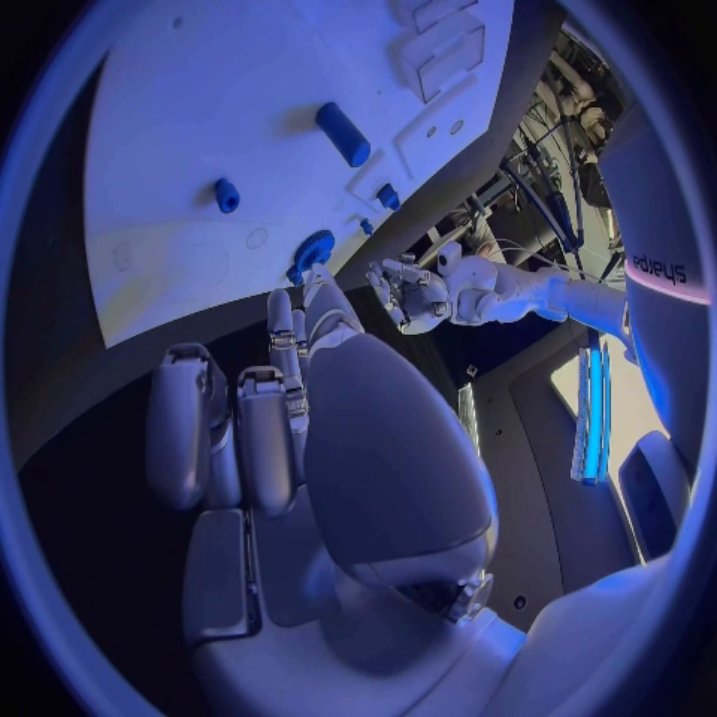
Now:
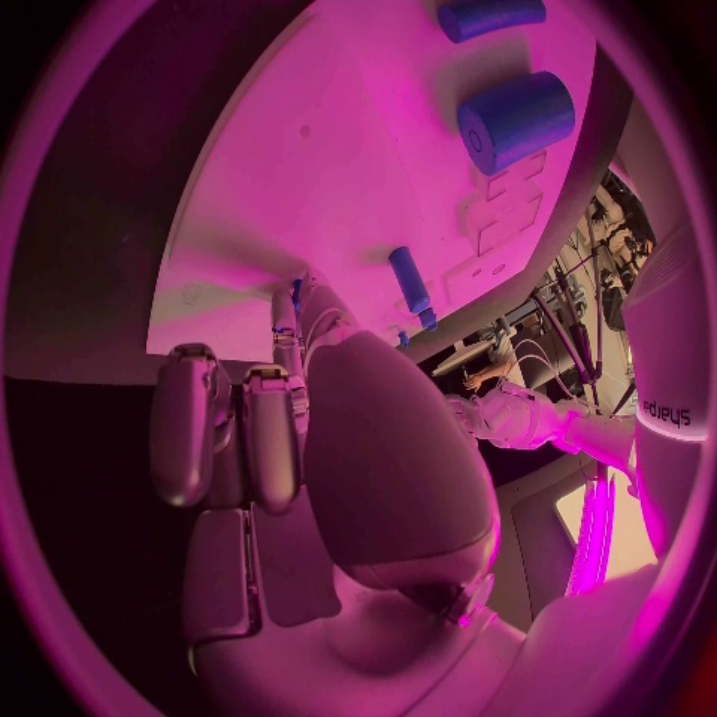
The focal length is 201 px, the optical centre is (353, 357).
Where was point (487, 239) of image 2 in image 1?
[431, 82]
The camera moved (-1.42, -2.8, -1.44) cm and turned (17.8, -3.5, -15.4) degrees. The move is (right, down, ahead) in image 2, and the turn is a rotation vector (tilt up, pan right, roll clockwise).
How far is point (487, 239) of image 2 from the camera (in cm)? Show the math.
In image 1: (431, 82)
Lens distortion: too large to triangulate
Depth ≈ 13.9 cm
